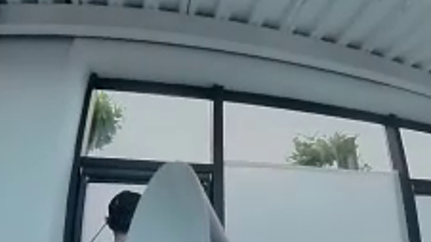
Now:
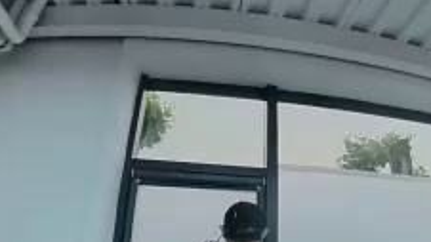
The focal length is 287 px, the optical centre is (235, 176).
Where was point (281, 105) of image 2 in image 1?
[227, 104]
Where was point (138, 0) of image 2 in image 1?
[88, 1]
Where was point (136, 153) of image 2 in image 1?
[85, 151]
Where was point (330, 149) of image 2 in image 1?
[276, 146]
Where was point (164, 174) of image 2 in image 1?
[114, 171]
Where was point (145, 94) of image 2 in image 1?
[94, 93]
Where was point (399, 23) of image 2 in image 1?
[339, 28]
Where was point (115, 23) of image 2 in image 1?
[65, 23]
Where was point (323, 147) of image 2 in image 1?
[266, 144]
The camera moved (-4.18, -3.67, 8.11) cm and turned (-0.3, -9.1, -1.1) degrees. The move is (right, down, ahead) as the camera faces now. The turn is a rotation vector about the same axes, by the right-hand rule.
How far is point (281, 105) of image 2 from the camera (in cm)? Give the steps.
Same point in image 1: (227, 104)
Lens distortion: small
With the camera's turn undone = (227, 104) rotated by (0.3, 9.1, 1.1) degrees = (274, 102)
Disparity in x = 274 - 281 = -7 px, too small to triangulate
Depth by eye ≈ 206.8 cm
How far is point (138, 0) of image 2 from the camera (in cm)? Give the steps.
Same point in image 1: (88, 1)
Lens distortion: too large to triangulate
Depth by eye ≈ 166.7 cm
